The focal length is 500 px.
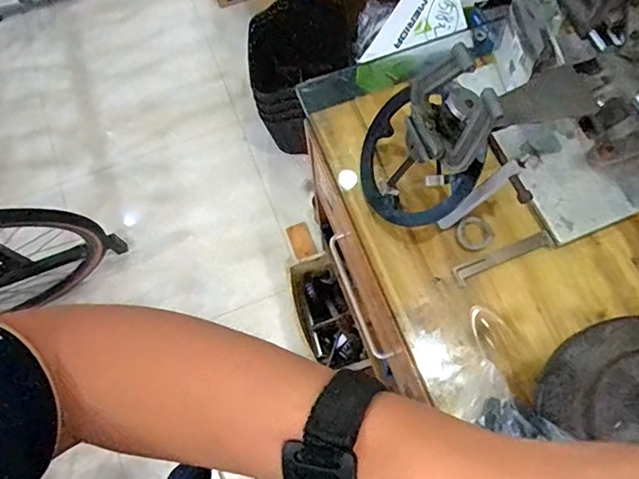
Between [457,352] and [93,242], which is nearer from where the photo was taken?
[457,352]

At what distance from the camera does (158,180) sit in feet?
5.30

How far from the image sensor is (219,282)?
1.52m

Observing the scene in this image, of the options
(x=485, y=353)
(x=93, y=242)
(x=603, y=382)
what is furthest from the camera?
(x=93, y=242)

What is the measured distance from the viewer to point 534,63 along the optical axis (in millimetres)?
620

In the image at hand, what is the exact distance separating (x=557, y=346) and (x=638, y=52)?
1.197 feet

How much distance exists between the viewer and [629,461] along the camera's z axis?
202mm

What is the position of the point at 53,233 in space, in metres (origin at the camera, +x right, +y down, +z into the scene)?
(-0.568, -0.013, 1.081)

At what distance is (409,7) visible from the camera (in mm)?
1262

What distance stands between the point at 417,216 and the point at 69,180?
1.36m

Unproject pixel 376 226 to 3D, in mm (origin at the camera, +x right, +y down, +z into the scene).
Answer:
(76, -17, 667)

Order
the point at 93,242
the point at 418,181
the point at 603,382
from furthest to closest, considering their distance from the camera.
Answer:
the point at 93,242 > the point at 418,181 > the point at 603,382

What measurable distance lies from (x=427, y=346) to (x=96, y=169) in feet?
4.51

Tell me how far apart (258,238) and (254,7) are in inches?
35.99

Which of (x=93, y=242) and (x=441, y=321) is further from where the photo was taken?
(x=93, y=242)

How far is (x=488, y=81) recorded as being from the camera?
2.385ft

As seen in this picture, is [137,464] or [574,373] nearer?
[574,373]

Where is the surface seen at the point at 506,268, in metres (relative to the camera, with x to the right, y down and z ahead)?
(0.238, 0.036, 0.628)

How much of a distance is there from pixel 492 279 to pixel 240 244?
102.7 centimetres

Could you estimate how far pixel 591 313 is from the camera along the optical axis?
602mm

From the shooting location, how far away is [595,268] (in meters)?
0.62

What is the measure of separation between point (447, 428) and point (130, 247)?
148.8 cm

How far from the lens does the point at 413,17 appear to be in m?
1.25
